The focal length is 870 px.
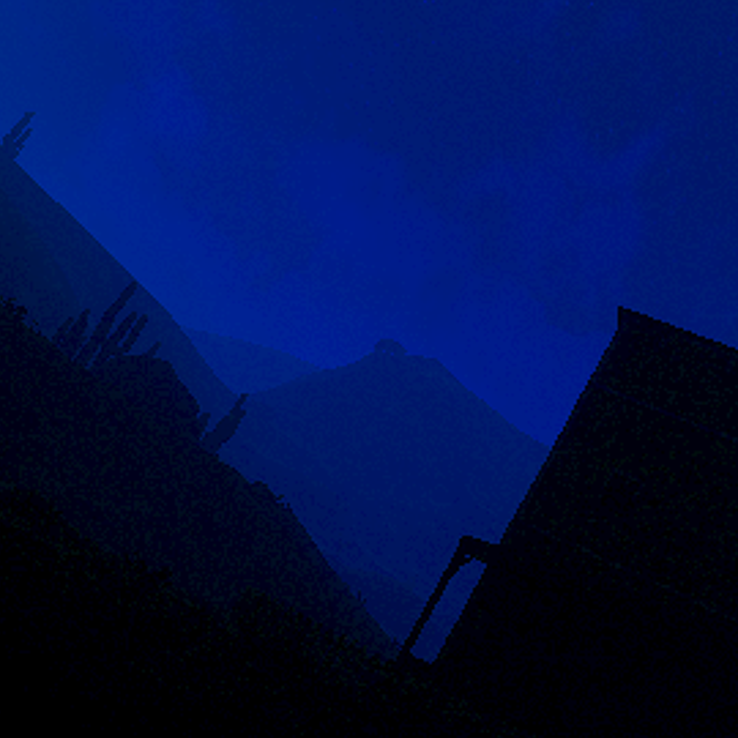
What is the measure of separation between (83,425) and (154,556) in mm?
5289

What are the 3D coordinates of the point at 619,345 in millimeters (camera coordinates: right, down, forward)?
(6318, -618, 21860)

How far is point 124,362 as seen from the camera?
44.5 meters

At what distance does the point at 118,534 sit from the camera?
1218 inches

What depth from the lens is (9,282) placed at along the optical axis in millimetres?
64374

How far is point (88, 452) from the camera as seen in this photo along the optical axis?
107ft

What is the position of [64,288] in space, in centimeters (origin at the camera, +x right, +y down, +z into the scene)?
(-2093, -495, 7150)

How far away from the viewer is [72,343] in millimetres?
47884

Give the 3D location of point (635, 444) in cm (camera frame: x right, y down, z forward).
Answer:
(639, 174, 2039)

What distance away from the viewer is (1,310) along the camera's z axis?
33582 mm

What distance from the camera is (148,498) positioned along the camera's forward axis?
110 ft

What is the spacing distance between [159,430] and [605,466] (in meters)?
22.4

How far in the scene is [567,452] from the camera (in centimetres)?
2091

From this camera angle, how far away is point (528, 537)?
20.2 m
